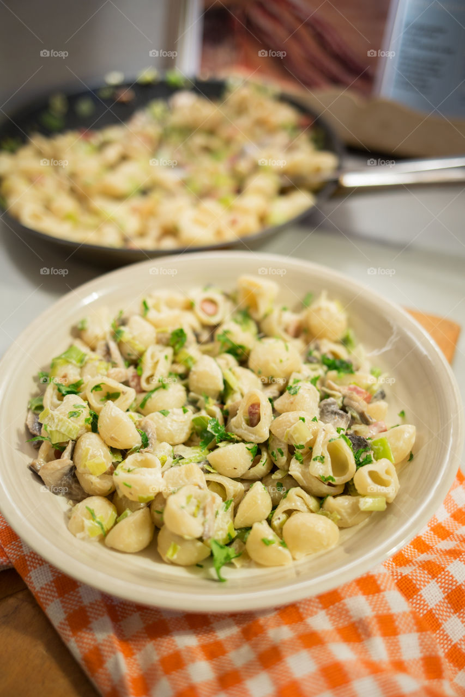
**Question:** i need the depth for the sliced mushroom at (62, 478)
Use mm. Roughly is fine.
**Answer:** 378 millimetres

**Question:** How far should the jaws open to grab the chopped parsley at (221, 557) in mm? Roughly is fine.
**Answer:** 13 millimetres

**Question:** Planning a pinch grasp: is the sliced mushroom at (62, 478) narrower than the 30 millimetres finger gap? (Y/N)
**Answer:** Y

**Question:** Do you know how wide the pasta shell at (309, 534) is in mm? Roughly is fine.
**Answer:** 20 millimetres

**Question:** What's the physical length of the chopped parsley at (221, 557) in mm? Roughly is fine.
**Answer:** 19 millimetres

